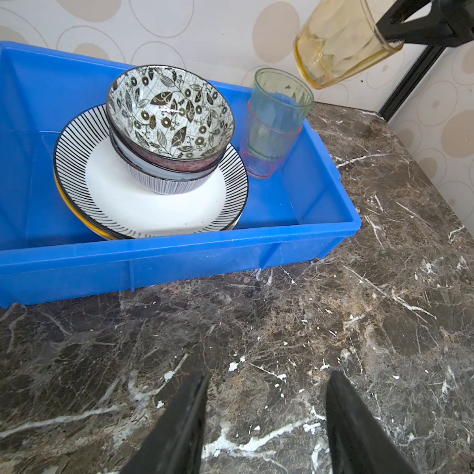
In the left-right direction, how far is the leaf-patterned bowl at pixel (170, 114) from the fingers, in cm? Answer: 10.5 cm to the left.
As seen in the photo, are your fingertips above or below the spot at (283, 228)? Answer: Below.
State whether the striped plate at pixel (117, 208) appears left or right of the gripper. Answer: Left.
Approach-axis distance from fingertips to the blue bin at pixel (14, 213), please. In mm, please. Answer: 175 mm.
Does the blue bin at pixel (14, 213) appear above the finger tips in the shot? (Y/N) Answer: Y.
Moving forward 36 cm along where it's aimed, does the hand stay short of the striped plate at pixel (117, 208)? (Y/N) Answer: N.
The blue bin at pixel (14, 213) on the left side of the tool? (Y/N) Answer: Y.
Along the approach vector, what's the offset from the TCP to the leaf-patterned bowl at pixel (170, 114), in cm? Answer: 27.1 cm.
